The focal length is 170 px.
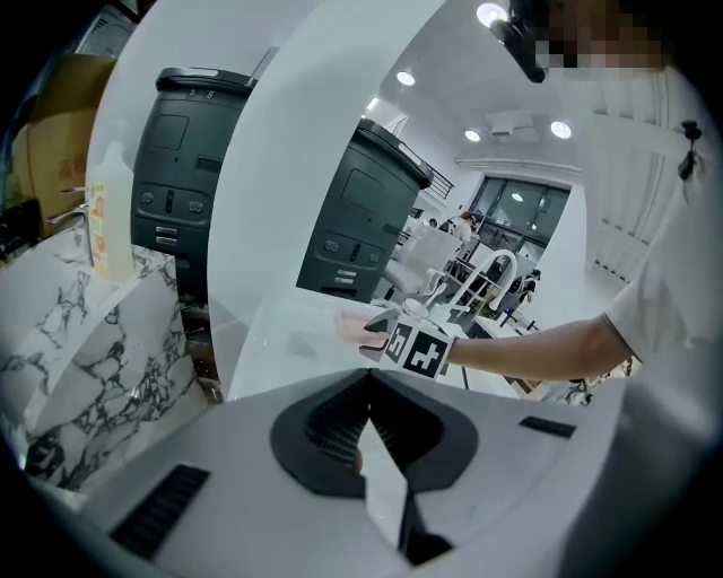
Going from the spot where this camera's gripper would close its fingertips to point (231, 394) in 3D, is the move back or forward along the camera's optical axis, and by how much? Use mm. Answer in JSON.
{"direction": "forward", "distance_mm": 39}

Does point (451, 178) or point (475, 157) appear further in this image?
point (451, 178)

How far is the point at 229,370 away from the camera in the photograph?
46.8 centimetres

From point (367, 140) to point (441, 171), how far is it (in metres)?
6.87

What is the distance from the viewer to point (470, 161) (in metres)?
4.85

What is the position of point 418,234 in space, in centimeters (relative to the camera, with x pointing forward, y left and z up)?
(149.6, -49.4, 48.3)

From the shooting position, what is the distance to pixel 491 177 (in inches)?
190.49

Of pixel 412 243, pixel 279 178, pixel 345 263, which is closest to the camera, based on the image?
pixel 279 178

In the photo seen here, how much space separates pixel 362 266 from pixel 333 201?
1.086 ft

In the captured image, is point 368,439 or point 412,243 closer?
point 368,439

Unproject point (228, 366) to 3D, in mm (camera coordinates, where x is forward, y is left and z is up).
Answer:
(455, 459, -270)

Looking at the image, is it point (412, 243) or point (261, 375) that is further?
point (412, 243)

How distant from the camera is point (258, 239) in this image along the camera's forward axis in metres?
0.31

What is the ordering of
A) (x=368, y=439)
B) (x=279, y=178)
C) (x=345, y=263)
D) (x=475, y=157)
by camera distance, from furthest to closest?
(x=475, y=157) → (x=345, y=263) → (x=279, y=178) → (x=368, y=439)

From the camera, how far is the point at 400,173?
0.63 m

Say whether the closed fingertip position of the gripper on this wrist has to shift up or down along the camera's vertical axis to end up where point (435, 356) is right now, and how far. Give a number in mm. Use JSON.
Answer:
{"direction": "down", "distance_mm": 39}

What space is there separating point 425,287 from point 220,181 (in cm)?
118.0

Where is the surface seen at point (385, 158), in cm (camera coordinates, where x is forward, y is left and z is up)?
(56.7, -8.1, 49.6)

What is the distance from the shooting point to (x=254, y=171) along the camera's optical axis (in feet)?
0.80

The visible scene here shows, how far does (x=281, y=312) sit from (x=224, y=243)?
19.2 cm

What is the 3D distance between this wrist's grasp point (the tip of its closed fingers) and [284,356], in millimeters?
206

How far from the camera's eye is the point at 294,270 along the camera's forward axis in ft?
1.21

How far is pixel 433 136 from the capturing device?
15.056 ft

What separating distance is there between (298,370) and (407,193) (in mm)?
784

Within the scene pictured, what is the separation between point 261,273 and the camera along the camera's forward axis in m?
0.35

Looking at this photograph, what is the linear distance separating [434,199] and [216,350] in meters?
7.38

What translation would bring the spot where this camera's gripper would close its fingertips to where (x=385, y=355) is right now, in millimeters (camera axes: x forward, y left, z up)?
(129, -23, -47)
